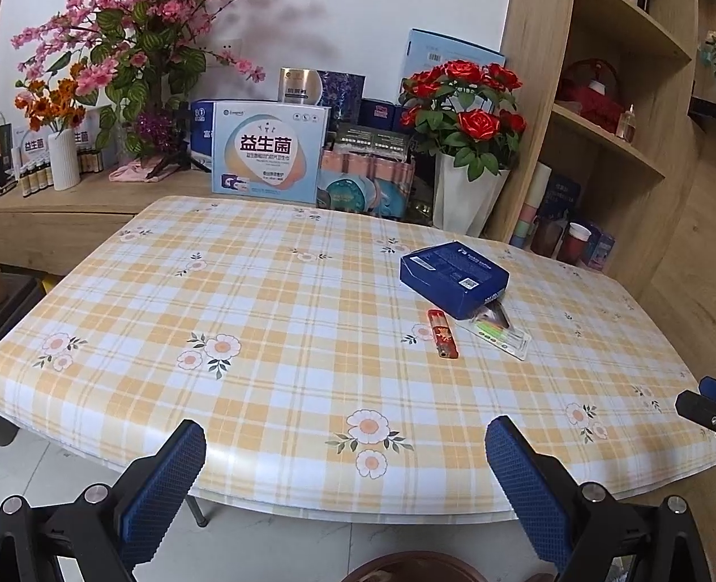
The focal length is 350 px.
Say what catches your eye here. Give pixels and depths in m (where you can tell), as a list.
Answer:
- large white-and-blue box [269, 154]: 0.759 m
- smaller pack [34, 146]

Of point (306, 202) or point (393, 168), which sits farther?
point (306, 202)

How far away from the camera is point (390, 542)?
0.608 metres

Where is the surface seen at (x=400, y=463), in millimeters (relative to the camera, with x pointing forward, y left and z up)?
(272, -38, -147)

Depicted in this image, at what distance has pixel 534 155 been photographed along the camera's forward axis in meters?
0.647

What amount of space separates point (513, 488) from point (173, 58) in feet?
3.734

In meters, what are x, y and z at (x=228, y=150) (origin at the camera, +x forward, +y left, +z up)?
(0.752, 0.305, 0.344)

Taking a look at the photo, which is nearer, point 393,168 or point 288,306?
point 288,306

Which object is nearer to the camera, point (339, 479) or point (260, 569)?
point (339, 479)

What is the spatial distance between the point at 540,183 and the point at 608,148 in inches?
14.47

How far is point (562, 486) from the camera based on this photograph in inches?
2.55

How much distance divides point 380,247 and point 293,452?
16.57 inches

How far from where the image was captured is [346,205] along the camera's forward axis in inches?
29.53

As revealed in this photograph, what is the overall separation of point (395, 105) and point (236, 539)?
1.114 metres

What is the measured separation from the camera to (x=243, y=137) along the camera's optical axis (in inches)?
28.90

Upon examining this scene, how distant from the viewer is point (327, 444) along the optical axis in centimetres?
27.6

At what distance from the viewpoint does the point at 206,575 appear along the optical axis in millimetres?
462

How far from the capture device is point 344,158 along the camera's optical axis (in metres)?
0.697
